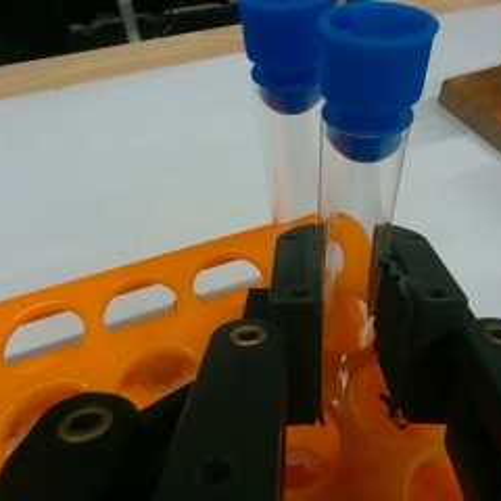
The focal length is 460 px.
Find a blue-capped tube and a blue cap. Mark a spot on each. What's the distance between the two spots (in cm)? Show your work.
Blue-capped tube: at (278, 21), depth ≈ 6.2 cm
Blue cap: at (364, 84), depth ≈ 5.4 cm
Difference in the image plane ≈ 1.6 cm
Depth difference = 6.2 - 5.4 = 0.8 cm
Distance = √(difference in the image plane² + depth difference²) = √(1.6² + 0.8²) = 1.8 cm
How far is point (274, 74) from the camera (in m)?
0.068
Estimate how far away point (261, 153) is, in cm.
23.8
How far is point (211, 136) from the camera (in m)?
0.249
